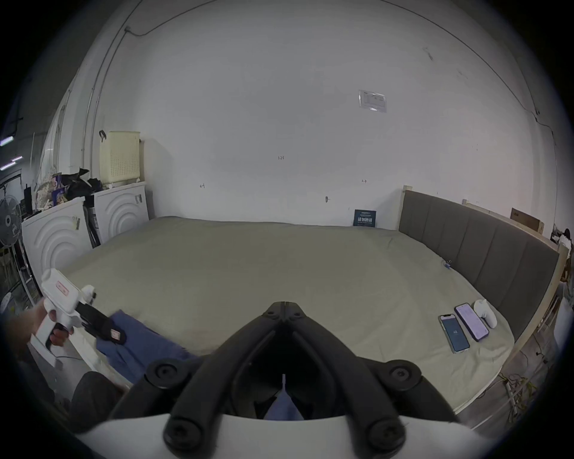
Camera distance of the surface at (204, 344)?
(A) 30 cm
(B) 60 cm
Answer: A
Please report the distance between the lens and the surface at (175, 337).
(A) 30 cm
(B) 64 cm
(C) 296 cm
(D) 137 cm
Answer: A
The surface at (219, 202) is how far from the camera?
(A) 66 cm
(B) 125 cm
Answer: B
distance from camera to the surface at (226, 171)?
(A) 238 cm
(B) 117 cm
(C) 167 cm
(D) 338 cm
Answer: B
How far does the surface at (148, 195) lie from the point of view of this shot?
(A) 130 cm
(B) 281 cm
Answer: A
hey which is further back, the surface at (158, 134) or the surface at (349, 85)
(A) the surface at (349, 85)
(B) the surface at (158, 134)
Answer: B
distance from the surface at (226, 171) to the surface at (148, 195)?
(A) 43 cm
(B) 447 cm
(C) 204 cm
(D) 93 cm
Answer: D
